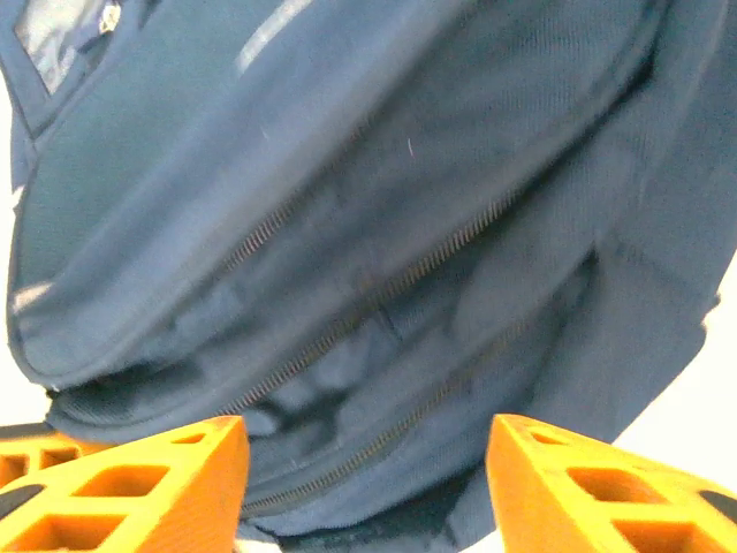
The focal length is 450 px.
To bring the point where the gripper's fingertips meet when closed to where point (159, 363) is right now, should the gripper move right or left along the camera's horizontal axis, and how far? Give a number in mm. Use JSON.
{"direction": "left", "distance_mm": 69}

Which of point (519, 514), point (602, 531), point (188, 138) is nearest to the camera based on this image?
point (602, 531)

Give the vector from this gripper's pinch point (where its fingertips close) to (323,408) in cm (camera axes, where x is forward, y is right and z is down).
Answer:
(5.5, -1.5, 1.0)

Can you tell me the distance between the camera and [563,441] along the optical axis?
79mm

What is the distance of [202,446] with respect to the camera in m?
0.077

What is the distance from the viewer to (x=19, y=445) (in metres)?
0.143

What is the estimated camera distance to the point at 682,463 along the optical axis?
0.551 feet

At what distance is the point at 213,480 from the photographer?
77mm

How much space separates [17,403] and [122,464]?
0.401m

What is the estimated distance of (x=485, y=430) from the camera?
0.488ft

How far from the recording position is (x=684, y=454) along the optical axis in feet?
0.551

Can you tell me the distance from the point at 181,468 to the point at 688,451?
181 millimetres

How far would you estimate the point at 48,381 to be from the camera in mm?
157

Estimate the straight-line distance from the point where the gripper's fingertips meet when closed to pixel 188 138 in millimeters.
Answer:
104

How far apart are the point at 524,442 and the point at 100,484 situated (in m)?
0.069

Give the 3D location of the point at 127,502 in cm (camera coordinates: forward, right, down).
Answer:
(6.1, -3.2, 3.1)

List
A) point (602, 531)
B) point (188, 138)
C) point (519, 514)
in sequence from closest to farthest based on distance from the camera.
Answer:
1. point (602, 531)
2. point (519, 514)
3. point (188, 138)

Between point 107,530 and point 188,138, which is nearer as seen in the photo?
point 107,530

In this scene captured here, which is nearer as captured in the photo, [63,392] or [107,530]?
[107,530]

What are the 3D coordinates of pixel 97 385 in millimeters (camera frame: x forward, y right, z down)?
(154, -92, 38)

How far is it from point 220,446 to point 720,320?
178mm

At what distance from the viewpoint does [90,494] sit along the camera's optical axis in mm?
66

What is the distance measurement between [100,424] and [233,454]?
0.082 m

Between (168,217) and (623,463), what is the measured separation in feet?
0.440

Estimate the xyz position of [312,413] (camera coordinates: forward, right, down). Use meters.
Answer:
(0.149, -0.017, 0.046)

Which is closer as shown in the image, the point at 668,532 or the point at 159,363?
the point at 668,532

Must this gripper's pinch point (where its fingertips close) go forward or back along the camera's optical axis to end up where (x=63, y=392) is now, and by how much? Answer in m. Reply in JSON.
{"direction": "forward", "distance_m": 0.061}
